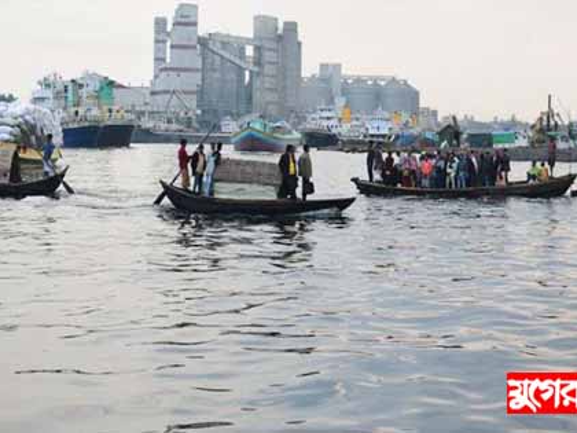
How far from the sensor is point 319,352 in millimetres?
9514

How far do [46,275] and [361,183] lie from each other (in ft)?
63.7

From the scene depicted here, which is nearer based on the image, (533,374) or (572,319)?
(533,374)

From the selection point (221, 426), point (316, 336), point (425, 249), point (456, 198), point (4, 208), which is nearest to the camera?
point (221, 426)

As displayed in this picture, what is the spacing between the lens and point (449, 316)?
37.5 feet

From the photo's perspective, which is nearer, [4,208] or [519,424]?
[519,424]

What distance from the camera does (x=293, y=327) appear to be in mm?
10655

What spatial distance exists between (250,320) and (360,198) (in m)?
22.0

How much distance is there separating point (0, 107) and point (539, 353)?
61780 millimetres

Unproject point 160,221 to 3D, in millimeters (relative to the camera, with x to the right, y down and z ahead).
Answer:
(-3076, 132, 23727)

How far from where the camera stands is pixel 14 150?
30.7 meters

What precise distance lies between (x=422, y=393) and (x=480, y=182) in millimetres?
26322

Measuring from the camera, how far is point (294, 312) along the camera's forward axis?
11532 mm

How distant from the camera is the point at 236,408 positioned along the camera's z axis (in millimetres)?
7640

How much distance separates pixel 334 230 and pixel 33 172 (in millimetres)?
16588

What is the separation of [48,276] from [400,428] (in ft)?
26.9

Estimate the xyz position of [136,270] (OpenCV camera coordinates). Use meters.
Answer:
(-2.32, 0.82, 15.12)

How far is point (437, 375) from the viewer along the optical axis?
8.70 m

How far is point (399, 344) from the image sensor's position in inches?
392

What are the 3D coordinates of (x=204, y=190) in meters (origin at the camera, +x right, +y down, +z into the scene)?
(-2.17, -0.67, 25.44)

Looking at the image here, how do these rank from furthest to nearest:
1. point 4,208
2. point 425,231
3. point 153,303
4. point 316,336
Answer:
point 4,208, point 425,231, point 153,303, point 316,336

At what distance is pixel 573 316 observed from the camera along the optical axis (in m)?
11.6

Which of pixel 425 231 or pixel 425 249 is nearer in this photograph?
pixel 425 249
